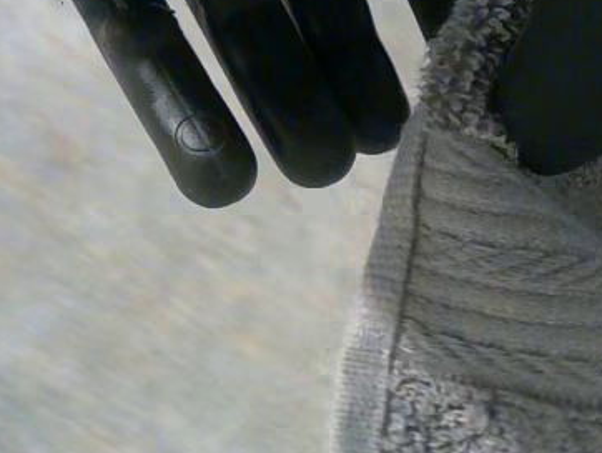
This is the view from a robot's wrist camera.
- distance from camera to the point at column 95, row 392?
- around 0.673 m
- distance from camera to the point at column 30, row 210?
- around 0.657 m
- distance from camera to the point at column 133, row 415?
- around 0.678 m
